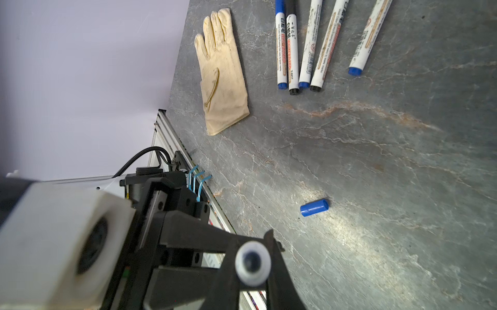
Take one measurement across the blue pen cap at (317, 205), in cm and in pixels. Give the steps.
Actual size: about 3.5 cm
Edge pixels: (300, 211), (327, 203)
Apparent size = sqrt((327 - 300)^2 + (211 - 203)^2) = 28 px
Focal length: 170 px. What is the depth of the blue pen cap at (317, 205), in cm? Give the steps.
Depth = focal length * actual size / apparent size = 170 * 3.5 / 28 = 21.2 cm
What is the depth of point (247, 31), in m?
0.319
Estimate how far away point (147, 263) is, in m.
0.109
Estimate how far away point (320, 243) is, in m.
0.225
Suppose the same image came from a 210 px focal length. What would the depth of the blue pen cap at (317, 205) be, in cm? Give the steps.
Depth = focal length * actual size / apparent size = 210 * 3.5 / 28 = 26.2 cm
